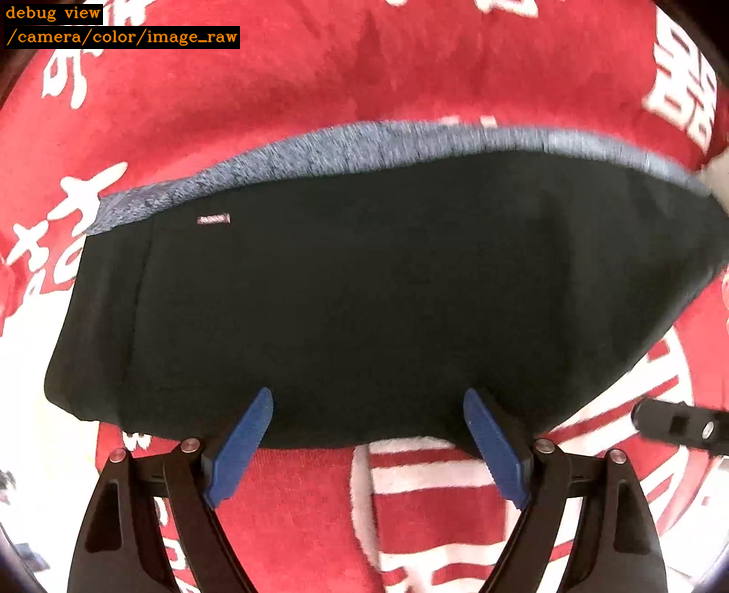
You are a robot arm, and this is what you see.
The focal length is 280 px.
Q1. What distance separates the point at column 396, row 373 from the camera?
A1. ~4.7 inches

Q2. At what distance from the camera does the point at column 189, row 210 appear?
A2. ~6.1 inches

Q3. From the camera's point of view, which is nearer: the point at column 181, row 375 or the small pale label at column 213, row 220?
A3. the point at column 181, row 375

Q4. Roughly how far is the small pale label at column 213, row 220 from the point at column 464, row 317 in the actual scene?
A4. ~6.1 inches

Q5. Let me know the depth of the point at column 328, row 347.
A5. ~4.9 inches

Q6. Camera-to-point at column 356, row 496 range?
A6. ~4.2 inches

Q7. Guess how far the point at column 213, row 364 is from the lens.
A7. ~5.0 inches

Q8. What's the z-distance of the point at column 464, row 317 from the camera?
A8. ~4.9 inches

